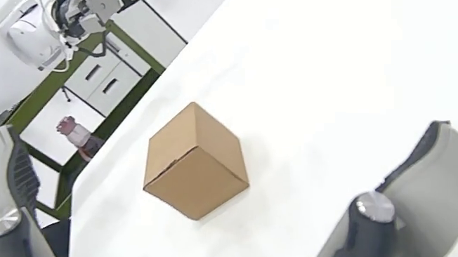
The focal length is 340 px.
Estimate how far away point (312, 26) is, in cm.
45.5
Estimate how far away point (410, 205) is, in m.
0.072
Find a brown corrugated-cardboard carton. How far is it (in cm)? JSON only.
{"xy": [194, 165], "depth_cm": 34.0}
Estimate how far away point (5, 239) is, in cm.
7.2
